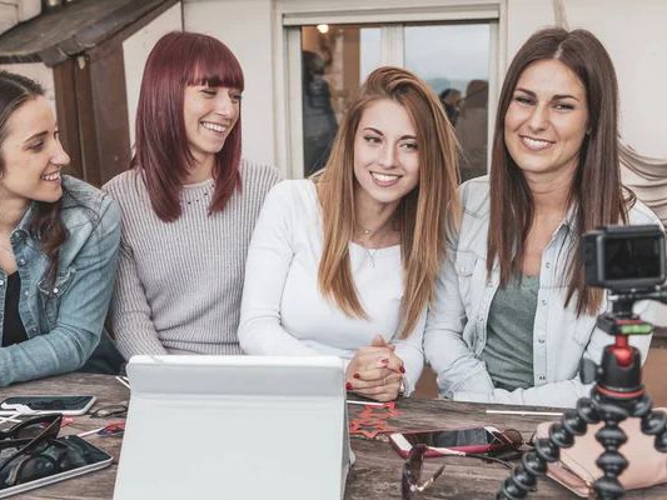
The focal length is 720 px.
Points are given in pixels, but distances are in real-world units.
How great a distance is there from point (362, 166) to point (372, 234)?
174 mm

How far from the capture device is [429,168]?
1.62m

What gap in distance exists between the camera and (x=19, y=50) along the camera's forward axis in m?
3.22

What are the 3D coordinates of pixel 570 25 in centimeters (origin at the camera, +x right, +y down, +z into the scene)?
(126, -120, 388)

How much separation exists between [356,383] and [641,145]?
3.13 metres

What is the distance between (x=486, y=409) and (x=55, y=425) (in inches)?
28.1

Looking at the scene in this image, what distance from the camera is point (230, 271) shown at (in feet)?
6.20

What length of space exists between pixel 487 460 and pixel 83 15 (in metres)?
3.26

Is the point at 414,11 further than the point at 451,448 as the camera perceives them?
Yes

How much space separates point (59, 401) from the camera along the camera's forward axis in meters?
1.31

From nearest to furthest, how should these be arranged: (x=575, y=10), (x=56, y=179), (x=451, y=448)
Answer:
1. (x=451, y=448)
2. (x=56, y=179)
3. (x=575, y=10)

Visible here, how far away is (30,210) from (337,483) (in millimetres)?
1037

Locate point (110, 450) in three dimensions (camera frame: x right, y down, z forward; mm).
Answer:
(-347, 312, 1118)

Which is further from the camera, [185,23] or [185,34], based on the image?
[185,23]

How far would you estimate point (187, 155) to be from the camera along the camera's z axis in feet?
6.19

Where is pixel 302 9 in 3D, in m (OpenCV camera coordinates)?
(-0.18, -1.39, 4.16)

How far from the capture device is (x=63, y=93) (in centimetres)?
324

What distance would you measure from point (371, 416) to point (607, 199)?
74 centimetres

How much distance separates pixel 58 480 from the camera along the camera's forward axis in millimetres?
1027

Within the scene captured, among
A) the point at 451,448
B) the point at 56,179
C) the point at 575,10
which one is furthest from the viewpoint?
the point at 575,10

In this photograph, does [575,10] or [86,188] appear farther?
[575,10]

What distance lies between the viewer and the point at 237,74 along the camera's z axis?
1.93 meters

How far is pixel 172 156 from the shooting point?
187cm
